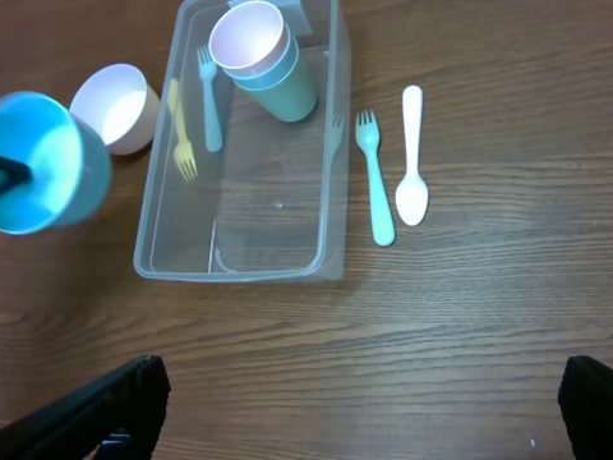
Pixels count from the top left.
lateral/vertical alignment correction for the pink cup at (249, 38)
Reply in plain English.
106 mm to the left and 72 mm up should do it.

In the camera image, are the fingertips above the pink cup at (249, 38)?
No.

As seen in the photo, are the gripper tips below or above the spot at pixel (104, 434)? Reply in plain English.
The gripper tips appear above the spot at pixel (104, 434) in the photo.

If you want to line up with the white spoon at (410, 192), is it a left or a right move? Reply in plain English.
The answer is right.

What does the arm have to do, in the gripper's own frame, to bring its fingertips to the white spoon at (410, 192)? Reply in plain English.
The hand-frame displacement from the fingertips to the white spoon at (410, 192) is 52 mm to the right, 72 mm down and 331 mm forward.

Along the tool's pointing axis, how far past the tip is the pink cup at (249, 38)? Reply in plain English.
Estimated 361 mm.

